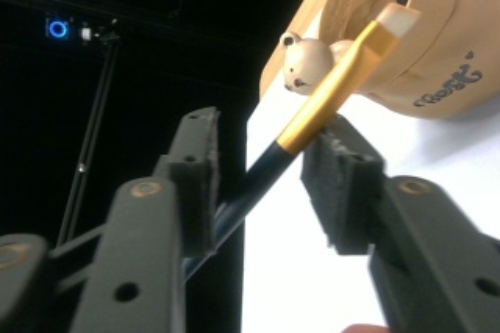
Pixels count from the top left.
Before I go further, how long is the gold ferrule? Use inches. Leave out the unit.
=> 1.6
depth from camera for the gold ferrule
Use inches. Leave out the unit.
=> 3.5
